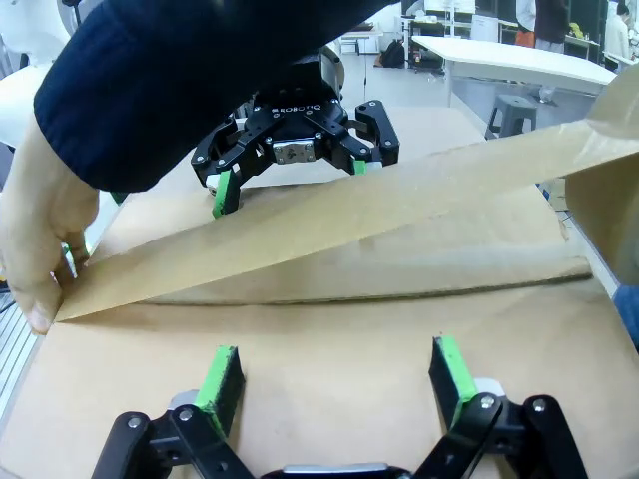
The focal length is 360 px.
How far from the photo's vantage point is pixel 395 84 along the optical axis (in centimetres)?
342.1

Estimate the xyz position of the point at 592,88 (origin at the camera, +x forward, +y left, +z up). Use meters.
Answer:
(1.139, -1.193, 0.705)

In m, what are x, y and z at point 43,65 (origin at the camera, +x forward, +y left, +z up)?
(0.424, 0.470, 0.313)

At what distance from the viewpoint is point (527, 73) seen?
1.146 m

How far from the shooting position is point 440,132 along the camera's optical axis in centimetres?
58.9

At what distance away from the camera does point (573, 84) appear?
1.149 m

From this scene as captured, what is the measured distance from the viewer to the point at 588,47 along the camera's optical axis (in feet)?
13.462

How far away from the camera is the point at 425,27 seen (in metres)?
3.780

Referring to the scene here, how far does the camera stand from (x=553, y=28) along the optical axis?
3.041m

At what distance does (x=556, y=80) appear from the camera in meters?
1.147

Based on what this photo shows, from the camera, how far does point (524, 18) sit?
345.8 centimetres
